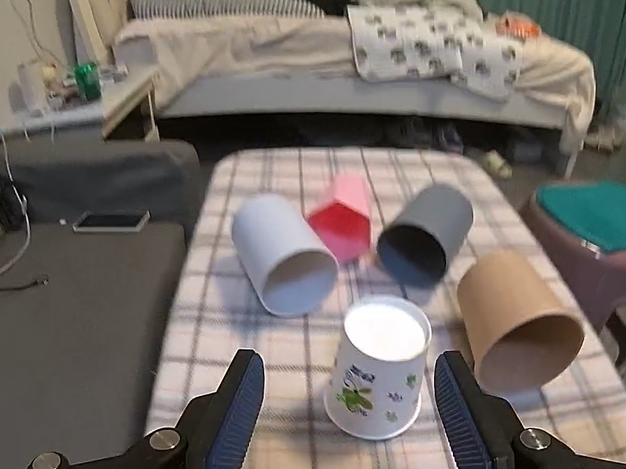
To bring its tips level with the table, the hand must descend 0.16 m.
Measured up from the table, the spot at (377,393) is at 0.05 m.
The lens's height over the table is 0.27 m.
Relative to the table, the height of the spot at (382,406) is 0.04 m.
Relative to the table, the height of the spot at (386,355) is 0.08 m.
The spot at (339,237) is 0.03 m above the table.
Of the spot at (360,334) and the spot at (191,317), the spot at (360,334) is higher.
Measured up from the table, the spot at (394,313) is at 0.08 m.
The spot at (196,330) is 0.00 m above the table.
